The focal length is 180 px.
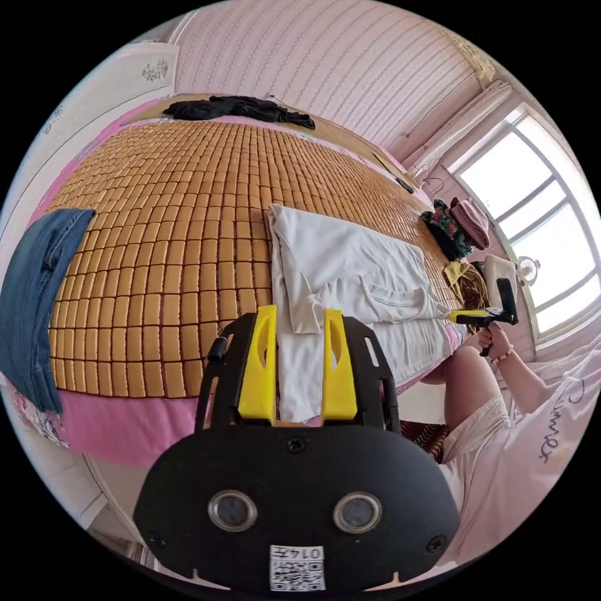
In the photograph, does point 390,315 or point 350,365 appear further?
point 390,315

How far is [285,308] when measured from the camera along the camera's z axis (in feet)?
0.740

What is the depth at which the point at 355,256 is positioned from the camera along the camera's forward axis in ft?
1.084

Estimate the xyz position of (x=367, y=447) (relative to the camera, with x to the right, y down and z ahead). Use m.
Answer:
(0.021, 0.045, 0.044)

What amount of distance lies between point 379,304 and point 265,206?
0.278 meters

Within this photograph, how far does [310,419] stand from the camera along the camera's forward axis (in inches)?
7.91

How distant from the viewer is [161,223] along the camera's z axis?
0.651 feet

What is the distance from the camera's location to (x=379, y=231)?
1.433 feet

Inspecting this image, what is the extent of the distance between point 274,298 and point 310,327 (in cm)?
6.0

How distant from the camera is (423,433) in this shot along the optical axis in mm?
374

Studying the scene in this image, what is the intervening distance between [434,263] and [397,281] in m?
0.371

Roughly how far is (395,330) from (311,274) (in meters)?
0.193

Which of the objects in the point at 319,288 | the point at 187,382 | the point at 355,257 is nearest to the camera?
the point at 187,382

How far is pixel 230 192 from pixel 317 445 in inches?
14.49

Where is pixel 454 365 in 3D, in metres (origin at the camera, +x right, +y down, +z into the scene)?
(0.540, 0.208, 0.468)

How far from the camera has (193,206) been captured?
23.3 cm

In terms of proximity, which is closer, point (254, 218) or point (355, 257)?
point (254, 218)

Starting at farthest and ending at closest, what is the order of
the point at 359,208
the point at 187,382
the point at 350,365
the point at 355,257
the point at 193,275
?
the point at 359,208 → the point at 355,257 → the point at 193,275 → the point at 187,382 → the point at 350,365

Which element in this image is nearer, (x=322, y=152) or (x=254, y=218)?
(x=254, y=218)

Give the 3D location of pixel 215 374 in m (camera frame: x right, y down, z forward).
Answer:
(-0.040, 0.031, 0.072)

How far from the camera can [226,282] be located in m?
0.212

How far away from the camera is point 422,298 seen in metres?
0.376

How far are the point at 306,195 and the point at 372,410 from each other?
0.419 meters
